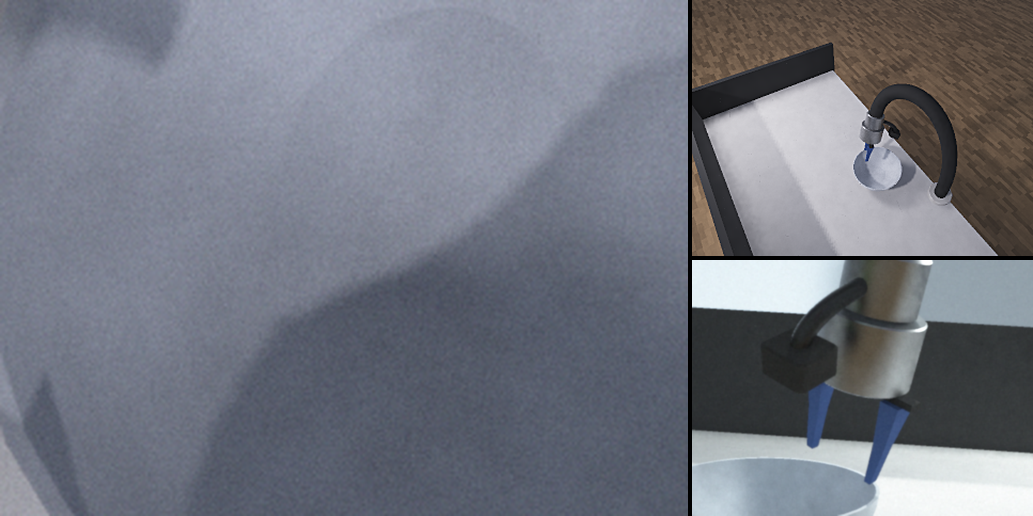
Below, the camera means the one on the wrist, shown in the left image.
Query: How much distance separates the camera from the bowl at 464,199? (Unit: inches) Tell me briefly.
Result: The z-distance from the camera to the bowl at 464,199 is 7.4 in.
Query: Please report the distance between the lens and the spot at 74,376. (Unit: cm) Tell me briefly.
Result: The spot at 74,376 is at a depth of 13.3 cm.
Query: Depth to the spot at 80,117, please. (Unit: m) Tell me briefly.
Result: The range from the camera to the spot at 80,117 is 0.126 m.
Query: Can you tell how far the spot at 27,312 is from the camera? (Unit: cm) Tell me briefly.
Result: From the lens, the spot at 27,312 is about 12.0 cm away.
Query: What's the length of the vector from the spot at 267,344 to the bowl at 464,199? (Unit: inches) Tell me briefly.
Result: A string stretched from the spot at 267,344 to the bowl at 464,199 would measure 2.4 in.
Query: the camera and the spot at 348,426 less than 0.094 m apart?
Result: no
